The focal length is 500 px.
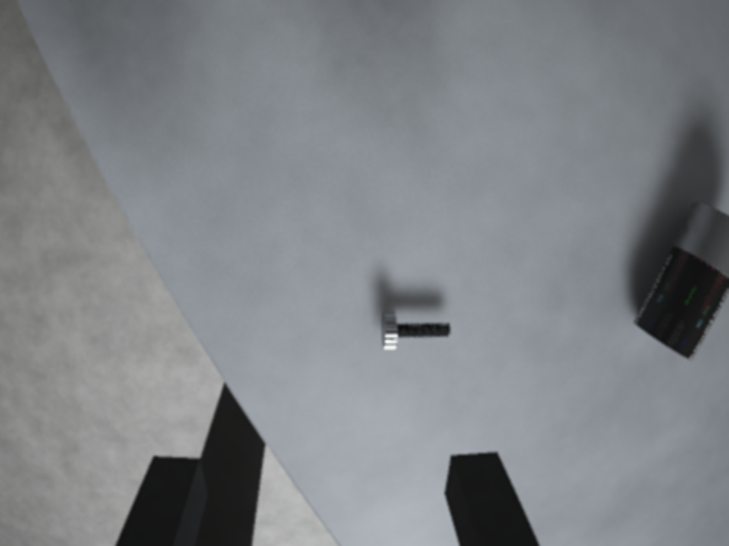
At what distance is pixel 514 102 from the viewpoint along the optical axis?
0.18 m

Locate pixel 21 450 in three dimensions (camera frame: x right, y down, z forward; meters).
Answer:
(-0.901, 0.462, 1.044)

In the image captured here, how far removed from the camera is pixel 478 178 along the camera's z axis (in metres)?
0.18

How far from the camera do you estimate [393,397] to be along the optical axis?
0.21 m

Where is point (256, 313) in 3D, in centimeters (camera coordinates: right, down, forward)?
(-4.2, 1.6, 19.2)

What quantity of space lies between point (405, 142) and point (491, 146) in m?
0.03

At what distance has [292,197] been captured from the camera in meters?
0.18

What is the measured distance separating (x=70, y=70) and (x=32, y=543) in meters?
1.62

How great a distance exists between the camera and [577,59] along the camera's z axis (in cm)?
17.5

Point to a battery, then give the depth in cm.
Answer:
(694, 279), 17.6 cm

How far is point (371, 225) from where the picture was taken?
0.613ft

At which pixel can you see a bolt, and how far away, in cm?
(409, 330), 19.1 cm

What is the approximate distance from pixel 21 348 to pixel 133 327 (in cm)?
31.3

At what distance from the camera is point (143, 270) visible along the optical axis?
3.105ft

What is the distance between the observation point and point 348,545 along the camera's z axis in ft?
0.77
